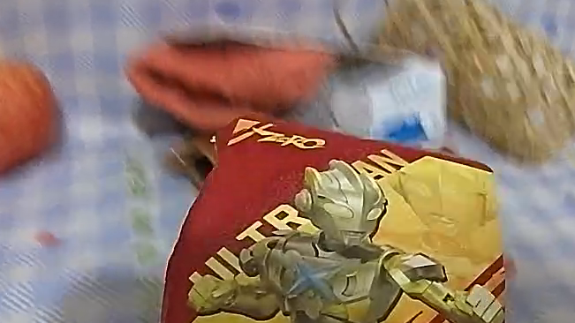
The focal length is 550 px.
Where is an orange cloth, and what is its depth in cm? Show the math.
Pixel: (202, 83)
Endpoints: (134, 87), (320, 87)
Apparent size = 320 - 134 = 186 px
Real size ~ 9.8 cm
Distance = focal length * real size / apparent size = 550 * 9.8 / 186 = 29.0 cm
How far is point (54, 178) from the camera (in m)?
0.277
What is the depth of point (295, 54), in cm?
27.2
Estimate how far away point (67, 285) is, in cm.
21.2
